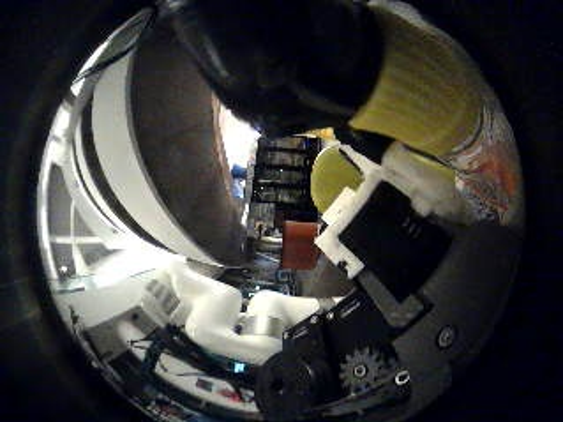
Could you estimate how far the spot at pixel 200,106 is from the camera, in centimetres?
155.9 cm

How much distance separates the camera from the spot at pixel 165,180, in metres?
1.356 m

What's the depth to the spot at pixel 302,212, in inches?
140.5 in

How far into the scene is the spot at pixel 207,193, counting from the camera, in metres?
2.328 m

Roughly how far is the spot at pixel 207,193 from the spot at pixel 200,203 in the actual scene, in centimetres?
26.8 cm

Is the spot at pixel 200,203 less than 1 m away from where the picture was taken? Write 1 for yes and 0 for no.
0

